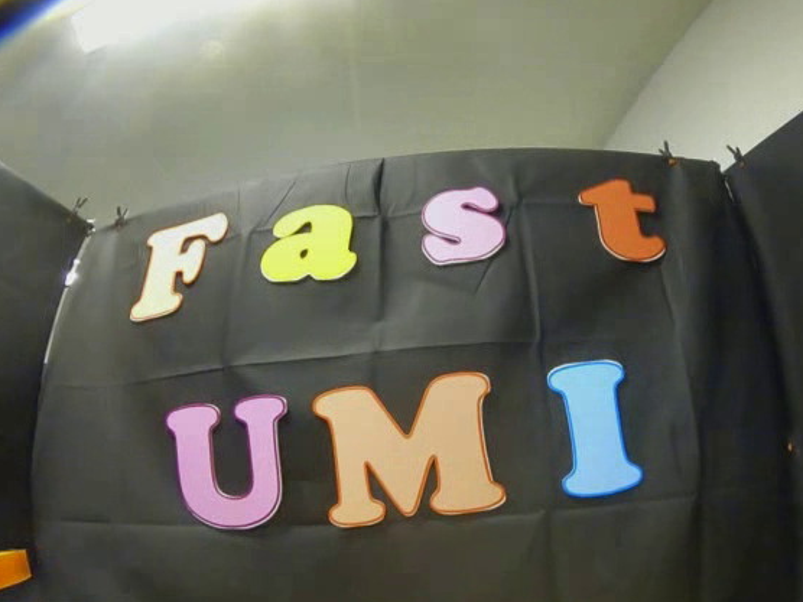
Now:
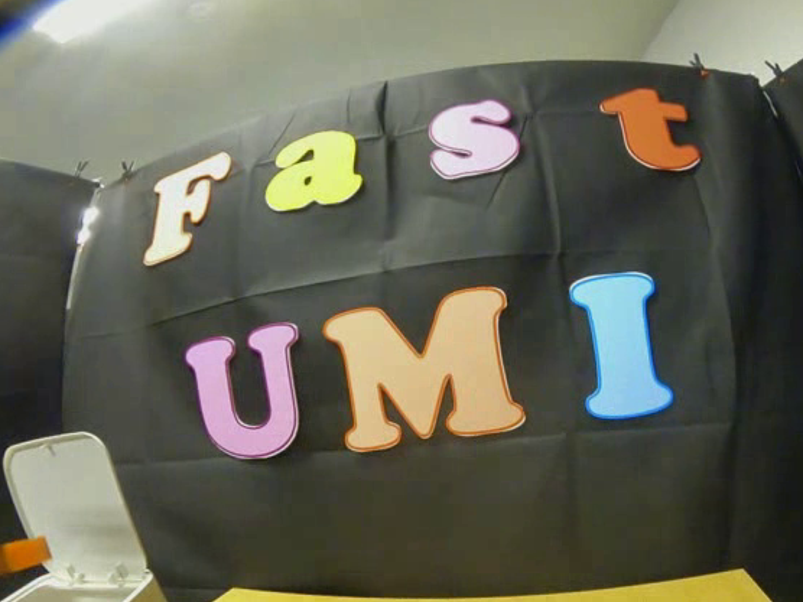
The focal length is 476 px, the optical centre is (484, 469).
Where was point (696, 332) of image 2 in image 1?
[662, 414]
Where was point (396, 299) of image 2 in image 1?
[385, 380]
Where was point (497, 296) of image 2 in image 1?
[481, 381]
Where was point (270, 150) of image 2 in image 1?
[268, 218]
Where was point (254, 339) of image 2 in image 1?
[241, 410]
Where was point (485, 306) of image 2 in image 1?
[470, 391]
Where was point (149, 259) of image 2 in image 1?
[136, 314]
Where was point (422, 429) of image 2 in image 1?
[406, 507]
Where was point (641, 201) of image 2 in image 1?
[613, 290]
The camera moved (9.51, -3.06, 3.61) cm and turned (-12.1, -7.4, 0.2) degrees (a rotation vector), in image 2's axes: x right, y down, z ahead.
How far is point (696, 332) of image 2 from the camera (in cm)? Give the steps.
Same point in image 1: (662, 414)
Lens distortion: too large to triangulate
Depth by eye ≈ 89.8 cm
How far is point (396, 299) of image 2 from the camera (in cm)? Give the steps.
Same point in image 1: (385, 380)
Lens distortion: too large to triangulate
Depth by eye ≈ 95.1 cm
